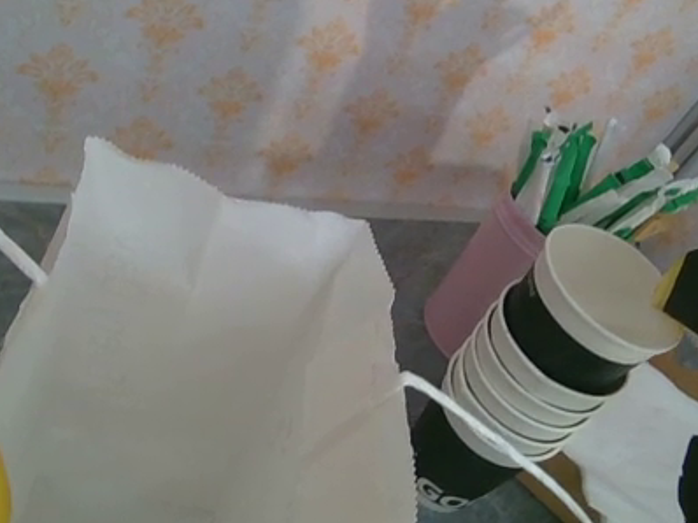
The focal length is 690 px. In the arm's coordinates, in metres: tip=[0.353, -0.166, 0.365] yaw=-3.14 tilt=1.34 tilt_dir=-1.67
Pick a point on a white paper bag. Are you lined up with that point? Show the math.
White paper bag: at (200, 372)
Where the gripper would land if lowered vertically: below the image
Gap right in the image ≈ 0.007 m
Gap up in the image ≈ 0.151 m
Image right, in the arm's axes = (cos(yaw), sin(yaw)) = (cos(-3.14), sin(-3.14)) = (-1.000, -0.002)
Image up, in the arm's axes = (-sin(yaw), cos(yaw)) = (0.002, -1.000)
Move = gap right × image right + gap up × image up = 0.007 × (-1.000, -0.002) + 0.151 × (0.002, -1.000) = (-0.007, -0.151) m
Target = tip + move = (0.353, -0.166) + (-0.007, -0.151) = (0.346, -0.317) m
Distance to move = √((-0.007)² + (-0.151)²) = 0.151 m
Lined up (within 0.02 m)? 0.151 ≥ 0.02, so no
